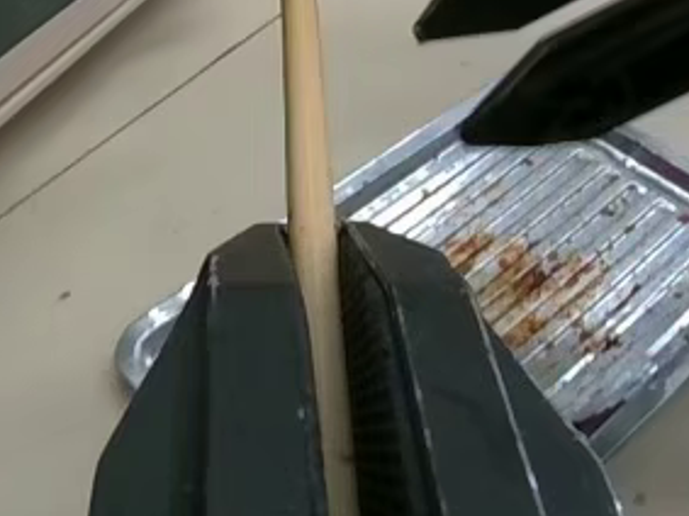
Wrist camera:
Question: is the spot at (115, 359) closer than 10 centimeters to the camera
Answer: no

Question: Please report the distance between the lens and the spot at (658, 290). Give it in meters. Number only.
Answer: 0.339

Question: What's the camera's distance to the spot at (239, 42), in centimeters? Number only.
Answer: 45.4

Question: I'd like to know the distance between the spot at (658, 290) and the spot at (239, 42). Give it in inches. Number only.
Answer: 8.9

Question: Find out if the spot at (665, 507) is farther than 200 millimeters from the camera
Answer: yes

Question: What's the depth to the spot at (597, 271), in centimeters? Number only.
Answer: 34.5

